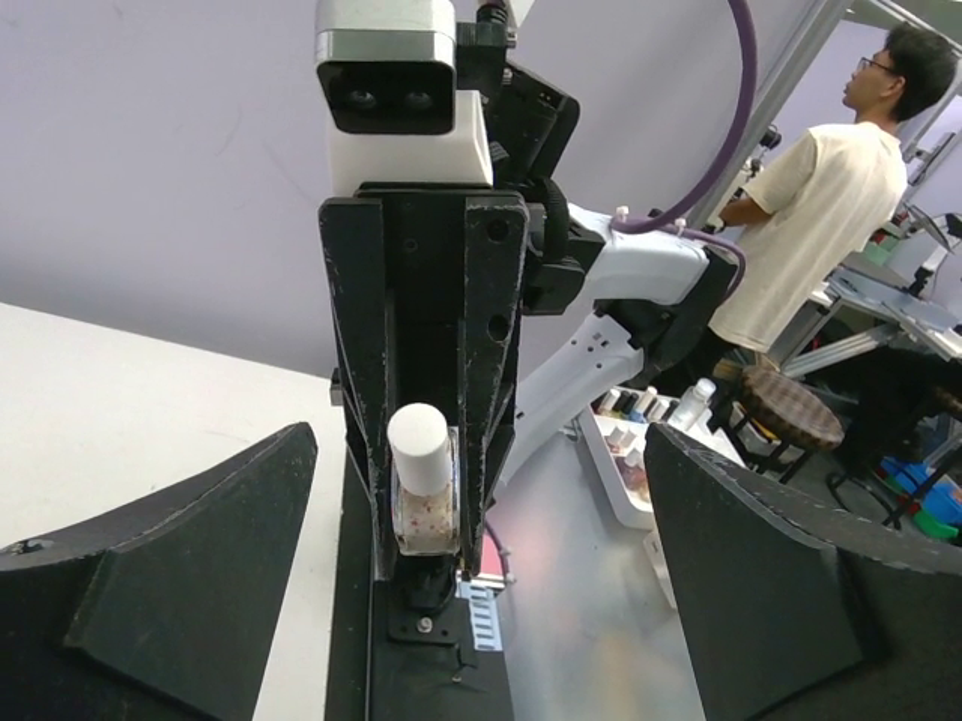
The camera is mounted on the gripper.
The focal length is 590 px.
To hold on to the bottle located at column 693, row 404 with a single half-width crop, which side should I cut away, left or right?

left

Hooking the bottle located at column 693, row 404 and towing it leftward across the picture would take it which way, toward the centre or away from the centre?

toward the centre

